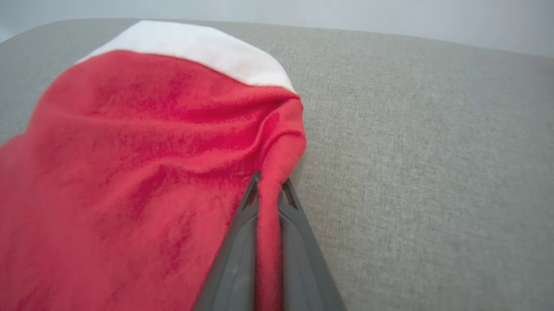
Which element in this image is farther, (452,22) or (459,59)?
(452,22)

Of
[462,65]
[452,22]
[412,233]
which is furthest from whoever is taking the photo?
[452,22]

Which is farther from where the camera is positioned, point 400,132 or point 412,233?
point 400,132

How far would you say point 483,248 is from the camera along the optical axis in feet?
0.324

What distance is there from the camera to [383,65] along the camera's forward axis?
0.191 metres

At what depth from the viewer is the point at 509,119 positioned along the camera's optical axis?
0.143m

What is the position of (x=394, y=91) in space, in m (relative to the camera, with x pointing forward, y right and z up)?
(0.165, 0.093, 0.063)

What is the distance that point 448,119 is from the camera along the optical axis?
0.477ft

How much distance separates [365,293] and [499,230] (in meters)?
0.078

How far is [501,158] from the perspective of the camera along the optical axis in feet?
0.409

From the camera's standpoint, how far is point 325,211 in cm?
11.5

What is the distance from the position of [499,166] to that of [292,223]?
0.139 metres

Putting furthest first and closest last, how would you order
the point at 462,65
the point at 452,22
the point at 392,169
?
the point at 452,22 → the point at 462,65 → the point at 392,169

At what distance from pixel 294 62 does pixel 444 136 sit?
141 mm

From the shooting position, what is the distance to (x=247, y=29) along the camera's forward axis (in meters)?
0.274

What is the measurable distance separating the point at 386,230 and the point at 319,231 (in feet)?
0.111

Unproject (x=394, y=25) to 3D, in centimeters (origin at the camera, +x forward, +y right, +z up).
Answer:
(38.3, 21.8, 27.2)

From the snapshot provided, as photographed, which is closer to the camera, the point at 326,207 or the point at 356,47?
the point at 326,207

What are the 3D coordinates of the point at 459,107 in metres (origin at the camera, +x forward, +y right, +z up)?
(0.152, 0.135, 0.048)

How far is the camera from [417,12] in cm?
35.8

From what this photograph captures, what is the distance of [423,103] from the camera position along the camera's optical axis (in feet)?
0.511

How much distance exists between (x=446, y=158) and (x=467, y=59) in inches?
5.55

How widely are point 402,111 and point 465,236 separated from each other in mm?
91
